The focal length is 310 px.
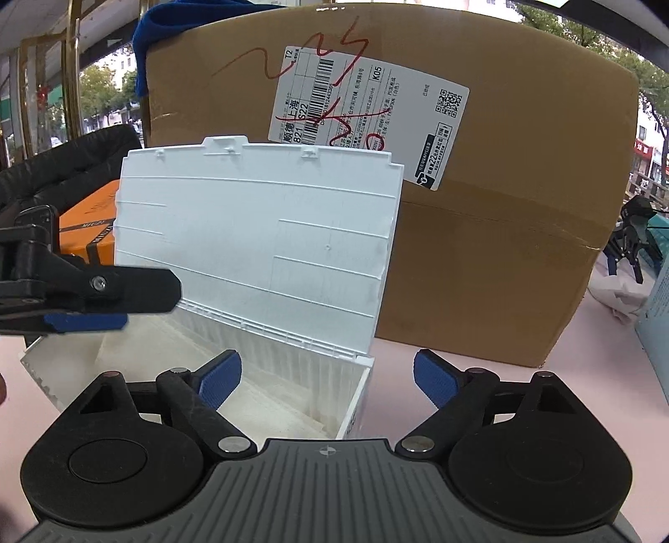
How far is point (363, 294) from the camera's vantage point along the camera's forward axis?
0.450ft

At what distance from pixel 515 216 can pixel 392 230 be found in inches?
4.53

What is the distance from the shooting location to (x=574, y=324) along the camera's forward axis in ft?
0.98

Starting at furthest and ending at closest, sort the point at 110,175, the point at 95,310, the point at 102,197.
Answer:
the point at 110,175 → the point at 102,197 → the point at 95,310

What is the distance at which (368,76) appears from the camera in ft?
0.55

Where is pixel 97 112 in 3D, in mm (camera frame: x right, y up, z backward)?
(-2599, 1904, -2460)

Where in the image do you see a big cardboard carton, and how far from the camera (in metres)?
(481, 234), 0.197 metres

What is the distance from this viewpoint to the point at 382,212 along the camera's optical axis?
131 millimetres

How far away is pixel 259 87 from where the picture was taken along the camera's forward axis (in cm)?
19.4

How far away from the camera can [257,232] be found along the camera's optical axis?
0.17 m

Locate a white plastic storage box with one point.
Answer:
(356,397)

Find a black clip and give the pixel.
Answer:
[627, 247]

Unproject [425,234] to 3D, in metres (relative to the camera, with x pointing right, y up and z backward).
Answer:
(0.071, 0.032, -0.213)

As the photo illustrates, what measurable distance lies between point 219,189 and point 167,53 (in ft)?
0.56

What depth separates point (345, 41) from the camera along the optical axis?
160 mm

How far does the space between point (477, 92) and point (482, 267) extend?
124mm

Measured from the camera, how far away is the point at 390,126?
18.2 centimetres

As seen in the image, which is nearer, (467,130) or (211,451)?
(211,451)

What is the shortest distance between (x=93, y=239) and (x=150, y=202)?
122 millimetres

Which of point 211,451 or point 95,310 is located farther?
point 95,310
